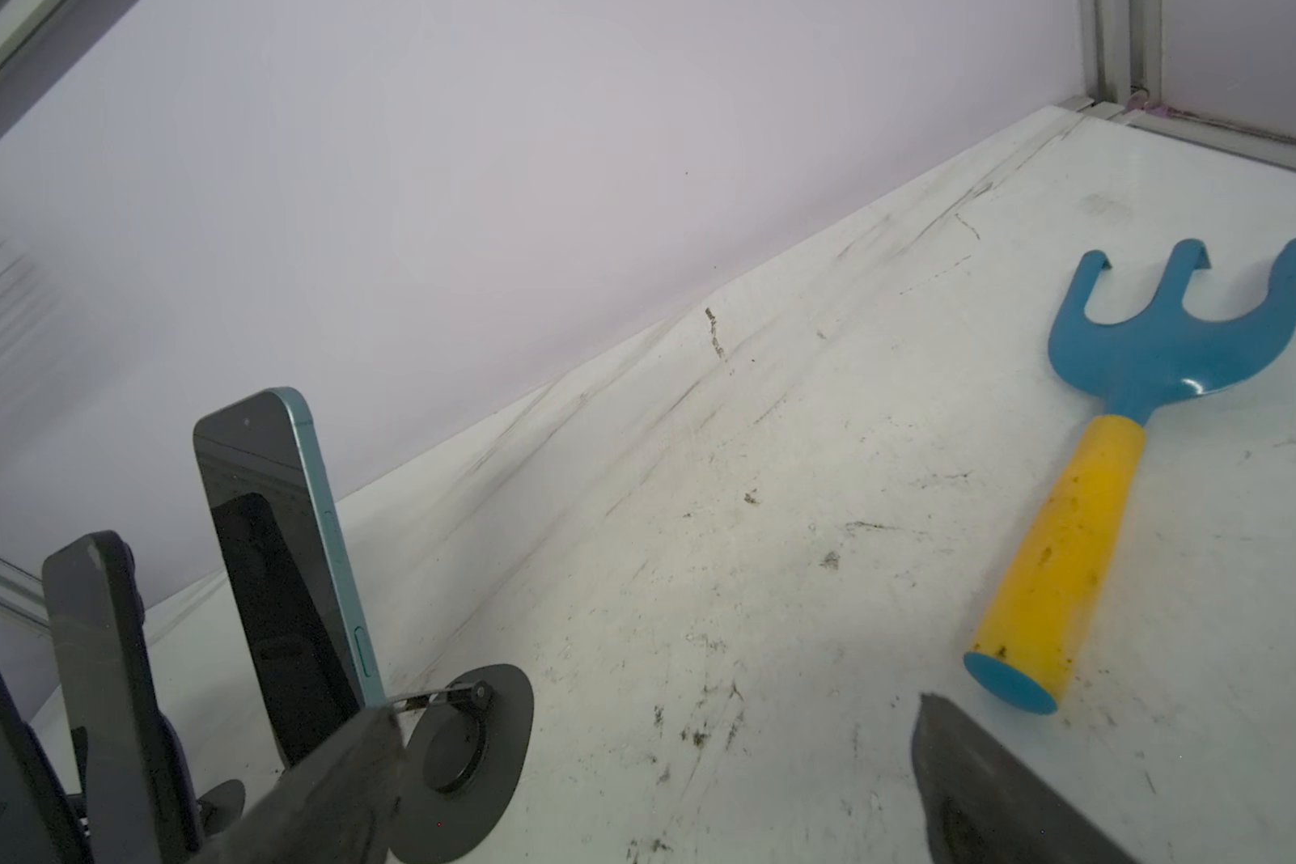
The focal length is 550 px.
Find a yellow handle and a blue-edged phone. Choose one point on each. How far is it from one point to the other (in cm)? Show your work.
Yellow handle: at (1032, 628), depth ≈ 16.1 cm
Blue-edged phone: at (256, 440), depth ≈ 20.5 cm
Gap across the image ≈ 26.6 cm
Depth gap = 20.5 - 16.1 = 4.4 cm
Total distance = √(gap across the image² + depth gap²) = √(26.6² + 4.4²) = 27.0 cm
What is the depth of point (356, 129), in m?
0.407
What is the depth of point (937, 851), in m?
0.091
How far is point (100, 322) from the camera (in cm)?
48.2
